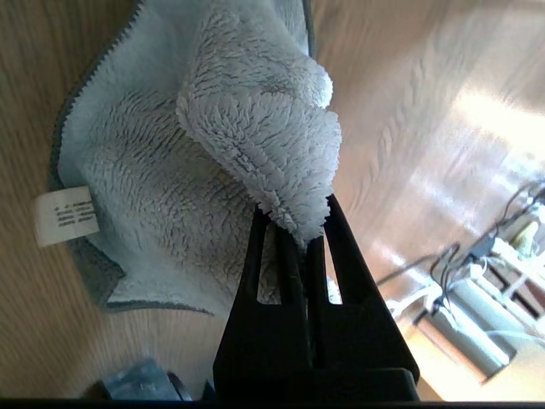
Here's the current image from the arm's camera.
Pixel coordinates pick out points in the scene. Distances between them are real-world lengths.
### Please determine how far apart pixel <528, 368> and pixel <437, 281> are.
Looks like 45.2 centimeters.

### What's the length of the vector from pixel <361, 63> to pixel <451, 242>?
Close to 73.8 centimeters.

### How far from pixel <385, 246> is pixel <447, 249>?
approx 37.3 centimeters

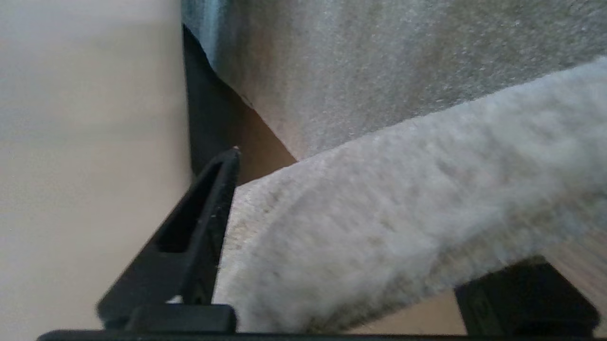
### Please determine how far apart pixel <250, 157> and pixel <167, 132> are.
Looks like 23.8 centimeters.

### What's the length of the vector from pixel <304, 61> to pixel <249, 120>?
Close to 18.0 centimeters.

### How far from pixel <334, 67> is pixel <237, 35>?
approx 18.4 centimeters

